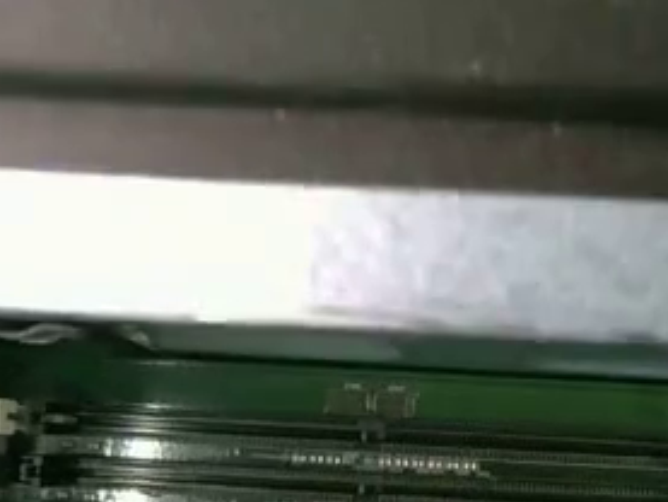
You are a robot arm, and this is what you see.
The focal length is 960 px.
What depth does the camera see the point at <198, 355> at, in m?
roughly 0.200 m
How far off is the point at <362, 498> from whoever took this picture, in m?
roughly 0.187 m
How far off is the point at <56, 418> from whoever took this picture, in m?
roughly 0.196 m
Give me the range from the camera to the point at <83, 488>. Use m.
roughly 0.195 m
Can you tell how far the point at <444, 491> is from the camera, in m?
roughly 0.184 m
i need the depth for the point at <456, 397>
Use m.
roughly 0.189 m
